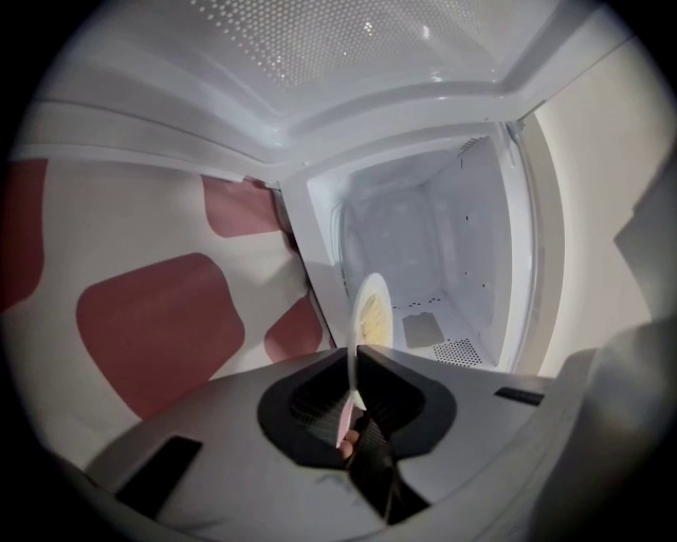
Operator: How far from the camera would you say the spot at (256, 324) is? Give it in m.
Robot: 0.105 metres
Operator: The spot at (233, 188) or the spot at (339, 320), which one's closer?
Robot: The spot at (233, 188)
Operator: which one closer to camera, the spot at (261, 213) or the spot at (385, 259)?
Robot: The spot at (261, 213)
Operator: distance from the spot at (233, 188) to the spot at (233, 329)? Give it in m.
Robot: 0.103 metres
